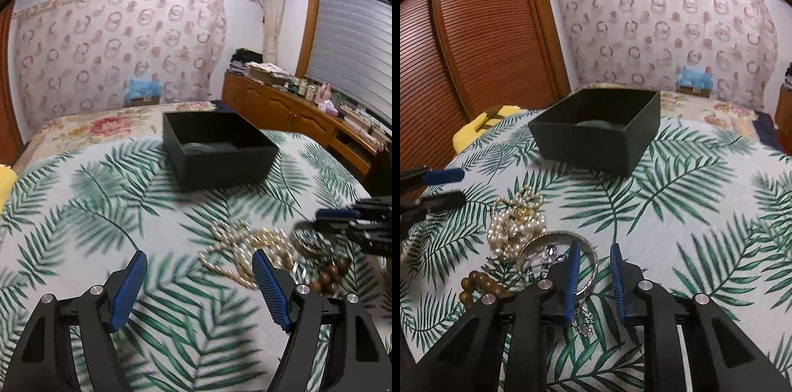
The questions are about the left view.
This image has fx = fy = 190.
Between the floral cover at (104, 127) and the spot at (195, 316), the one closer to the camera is the spot at (195, 316).
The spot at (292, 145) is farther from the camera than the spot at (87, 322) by 311 mm.
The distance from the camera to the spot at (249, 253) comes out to 163 mm.
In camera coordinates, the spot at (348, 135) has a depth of 958 mm.
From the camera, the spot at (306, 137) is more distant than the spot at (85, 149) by 144 mm.
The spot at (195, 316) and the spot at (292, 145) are 381 mm apart.
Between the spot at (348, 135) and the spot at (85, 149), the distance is 1513 mm.
